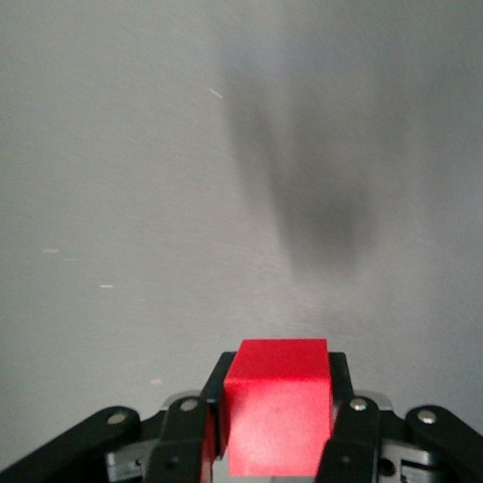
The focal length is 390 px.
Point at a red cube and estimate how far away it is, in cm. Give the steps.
Position in the image: (279, 377)
Endpoints: (226, 407), (331, 407)
Size in pixels = 331 - 226 = 105 px
Physical size ~ 3.2 cm
Depth = focal length * physical size / size in pixels = 390 * 3.2 / 105 = 11.9 cm
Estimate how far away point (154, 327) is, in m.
0.234
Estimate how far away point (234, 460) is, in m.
0.123
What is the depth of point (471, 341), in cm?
22.8
